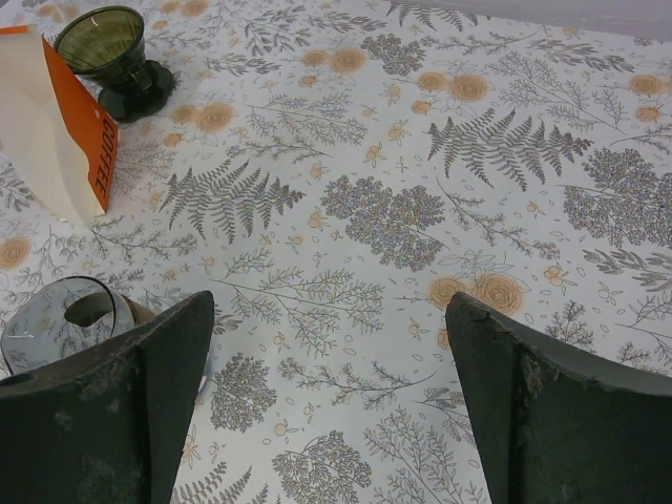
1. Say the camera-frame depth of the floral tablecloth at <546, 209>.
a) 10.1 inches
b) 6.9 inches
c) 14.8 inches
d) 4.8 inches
c)
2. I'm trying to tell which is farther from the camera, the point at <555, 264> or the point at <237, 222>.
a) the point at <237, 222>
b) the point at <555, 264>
a)
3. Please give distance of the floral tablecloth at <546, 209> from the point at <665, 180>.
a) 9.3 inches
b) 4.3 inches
b)
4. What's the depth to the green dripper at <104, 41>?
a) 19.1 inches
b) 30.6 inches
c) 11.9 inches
a)
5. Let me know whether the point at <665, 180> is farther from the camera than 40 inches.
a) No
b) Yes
a)
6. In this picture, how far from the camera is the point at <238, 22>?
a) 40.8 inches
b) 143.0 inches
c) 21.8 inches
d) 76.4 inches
c)
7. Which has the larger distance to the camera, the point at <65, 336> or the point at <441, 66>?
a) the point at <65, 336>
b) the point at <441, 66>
b)
